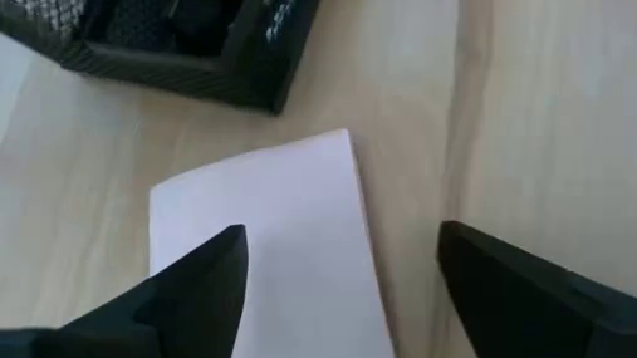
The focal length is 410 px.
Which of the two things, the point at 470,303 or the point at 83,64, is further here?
the point at 83,64

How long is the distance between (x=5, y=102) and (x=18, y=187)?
0.147ft

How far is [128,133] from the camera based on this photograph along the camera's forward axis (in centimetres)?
15.2

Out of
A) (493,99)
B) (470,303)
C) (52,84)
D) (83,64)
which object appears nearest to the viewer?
(470,303)

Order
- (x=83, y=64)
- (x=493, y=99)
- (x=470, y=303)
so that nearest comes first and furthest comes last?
(x=470, y=303) → (x=493, y=99) → (x=83, y=64)

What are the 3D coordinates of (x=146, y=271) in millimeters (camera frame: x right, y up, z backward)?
(-58, -31, -136)

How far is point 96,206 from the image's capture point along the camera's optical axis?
149 mm

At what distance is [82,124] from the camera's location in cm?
16.0

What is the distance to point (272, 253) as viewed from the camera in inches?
4.68

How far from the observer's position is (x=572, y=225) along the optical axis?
0.103 m

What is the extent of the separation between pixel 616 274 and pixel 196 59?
0.115 metres

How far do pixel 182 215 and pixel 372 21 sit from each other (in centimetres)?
8.8

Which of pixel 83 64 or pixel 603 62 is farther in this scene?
pixel 83 64

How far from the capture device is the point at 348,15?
0.439 ft

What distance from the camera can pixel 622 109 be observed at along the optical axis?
10.4 centimetres

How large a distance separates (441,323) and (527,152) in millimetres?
50

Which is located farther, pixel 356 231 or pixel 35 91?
pixel 35 91

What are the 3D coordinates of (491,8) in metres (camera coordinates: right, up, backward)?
(0.051, 0.051, -0.120)

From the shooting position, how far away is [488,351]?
0.087m

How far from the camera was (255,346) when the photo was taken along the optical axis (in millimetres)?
119

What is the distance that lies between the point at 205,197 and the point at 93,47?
0.056 m

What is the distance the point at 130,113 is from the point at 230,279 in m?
0.097

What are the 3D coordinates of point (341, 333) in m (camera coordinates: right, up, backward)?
(0.006, -0.042, -0.112)
